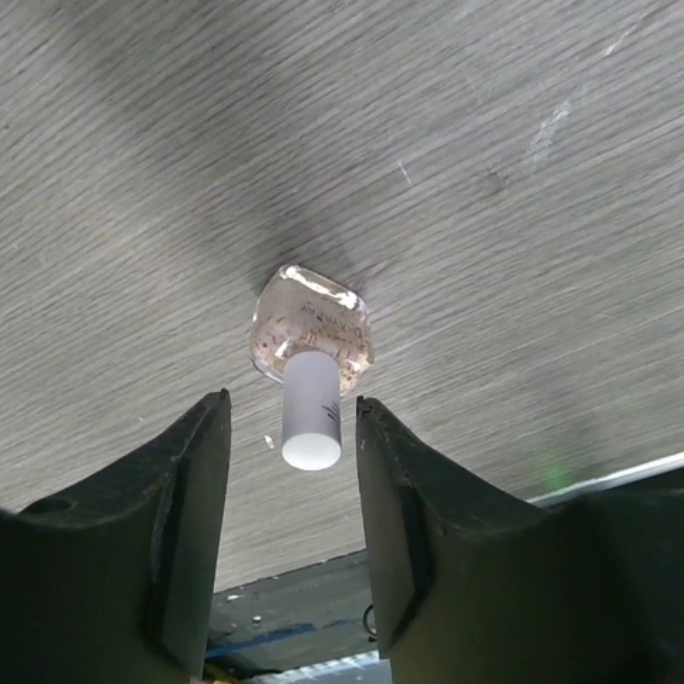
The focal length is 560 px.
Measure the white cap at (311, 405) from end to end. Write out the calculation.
Real span ≈ 3.3 cm
Opposite edges: (311, 351), (311, 469)
Span in pixels = 469 − 351 = 118 px
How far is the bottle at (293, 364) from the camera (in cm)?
16.4
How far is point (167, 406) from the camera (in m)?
0.22
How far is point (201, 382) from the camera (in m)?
0.22
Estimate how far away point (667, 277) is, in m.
0.19
